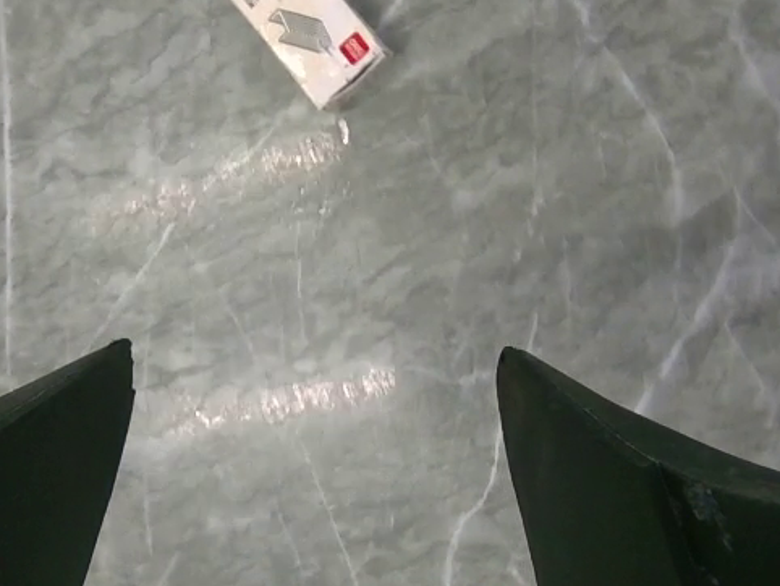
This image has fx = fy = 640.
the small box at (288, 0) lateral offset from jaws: 0.5 inches left
